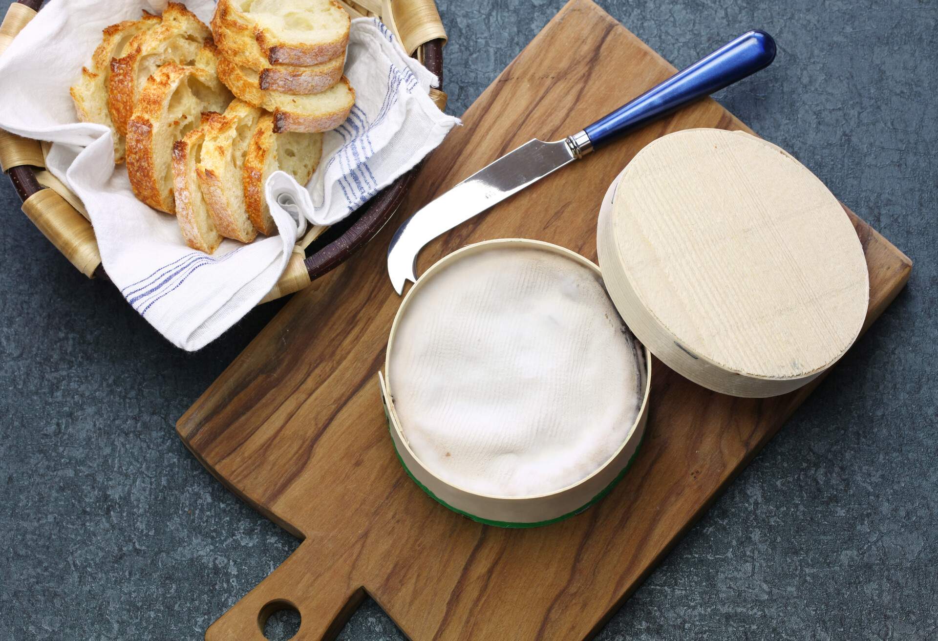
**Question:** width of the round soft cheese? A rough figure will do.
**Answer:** Approx. 11cm

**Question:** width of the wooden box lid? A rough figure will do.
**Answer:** Approx. 12cm

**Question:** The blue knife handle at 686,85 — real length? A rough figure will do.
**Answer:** Approx. 11cm

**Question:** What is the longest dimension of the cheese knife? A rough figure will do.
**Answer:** Approx. 21cm

